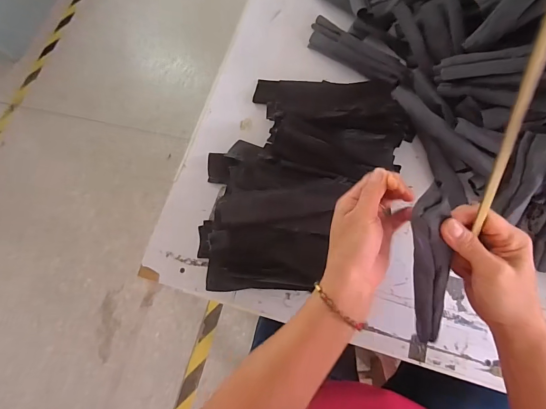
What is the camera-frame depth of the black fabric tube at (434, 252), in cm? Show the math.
Edge pixels: (435, 180), (434, 342)
True span across the view ≈ 16.4 cm
Span in pixels = √((435 - 434)² + (342 - 180)²) = 162 px
Focal length ≈ 350 px
Distance from the camera = focal length · true span / span in pixels = 350 · 16.4 / 162 = 35.4 cm
